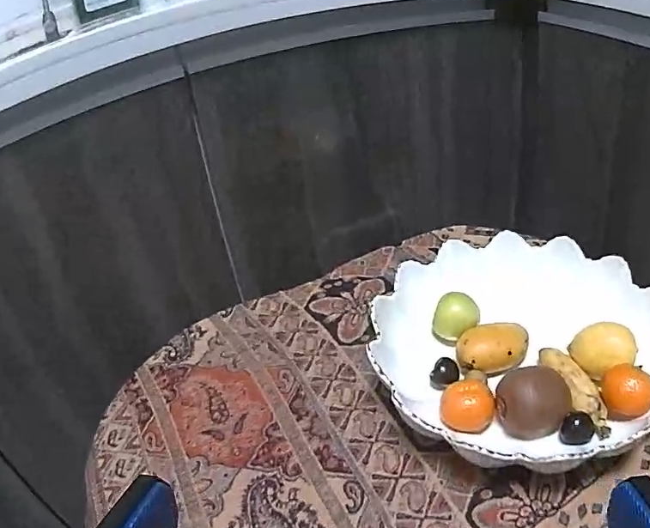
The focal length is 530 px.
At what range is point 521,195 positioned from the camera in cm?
76.7

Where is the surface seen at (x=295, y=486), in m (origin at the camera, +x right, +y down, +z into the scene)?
(-0.027, 0.176, 0.397)

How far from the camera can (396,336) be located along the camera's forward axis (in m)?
0.469

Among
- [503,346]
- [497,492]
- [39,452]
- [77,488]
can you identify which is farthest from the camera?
[77,488]

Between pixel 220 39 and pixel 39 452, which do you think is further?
pixel 39 452

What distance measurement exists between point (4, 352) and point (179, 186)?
0.284m

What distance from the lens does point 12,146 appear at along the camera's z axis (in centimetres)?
45.0

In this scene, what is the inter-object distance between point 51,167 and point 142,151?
0.097 m

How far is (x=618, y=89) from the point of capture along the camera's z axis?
524 mm

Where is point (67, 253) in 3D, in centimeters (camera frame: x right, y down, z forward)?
(-28.1, -1.8, 52.9)

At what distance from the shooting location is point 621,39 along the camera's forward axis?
0.492m

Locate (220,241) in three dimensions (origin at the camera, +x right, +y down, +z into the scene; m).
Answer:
(-0.122, -0.027, 0.610)

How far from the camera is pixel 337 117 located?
0.602m

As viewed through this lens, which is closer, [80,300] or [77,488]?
[80,300]

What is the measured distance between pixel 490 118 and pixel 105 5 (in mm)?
674

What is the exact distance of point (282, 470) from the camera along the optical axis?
0.411m

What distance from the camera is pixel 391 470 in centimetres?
39.7

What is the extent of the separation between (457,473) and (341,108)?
0.415 meters

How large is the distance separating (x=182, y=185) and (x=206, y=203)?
0.119 feet

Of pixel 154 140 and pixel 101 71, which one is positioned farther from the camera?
pixel 154 140

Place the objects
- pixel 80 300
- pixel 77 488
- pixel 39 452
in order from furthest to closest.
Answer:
pixel 77 488
pixel 39 452
pixel 80 300

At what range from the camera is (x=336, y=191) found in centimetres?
65.0

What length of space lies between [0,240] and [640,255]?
741 mm
